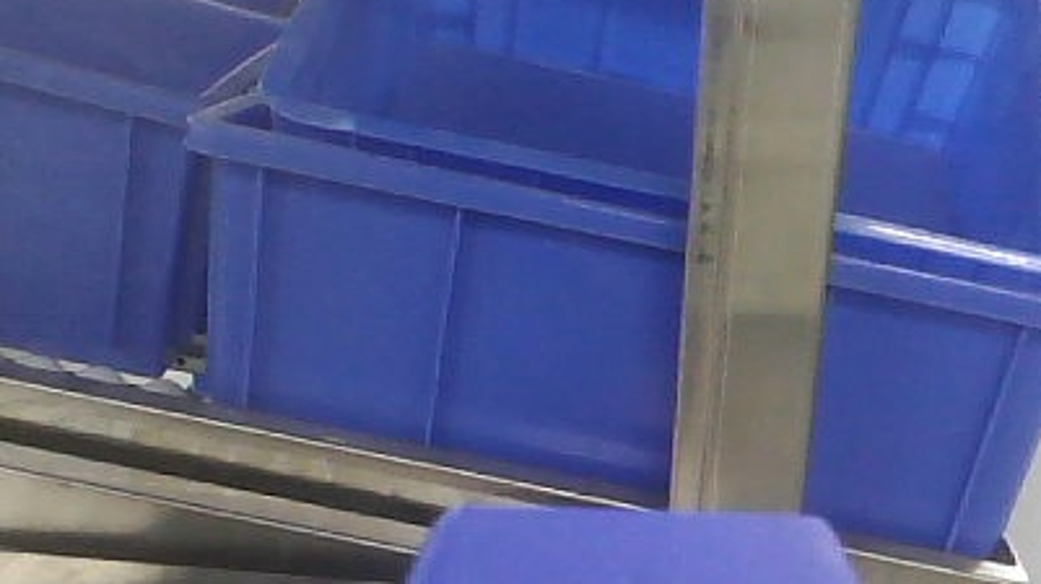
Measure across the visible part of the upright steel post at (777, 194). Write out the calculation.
True size ≈ 6.3 cm
Edge pixels: (691, 188), (836, 199)
Apparent size = sqrt((836 - 691)^2 + (199 - 188)^2) = 145 px
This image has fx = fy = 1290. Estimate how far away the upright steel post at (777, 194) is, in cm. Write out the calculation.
Depth = focal length * true size / apparent size = 1290 * 6.3 / 145 = 56.0 cm
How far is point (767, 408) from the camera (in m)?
0.594
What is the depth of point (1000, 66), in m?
0.856
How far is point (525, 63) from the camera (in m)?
0.931
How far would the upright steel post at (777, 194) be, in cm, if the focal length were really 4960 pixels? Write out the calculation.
Depth = focal length * true size / apparent size = 4960 * 6.3 / 145 = 215.5 cm
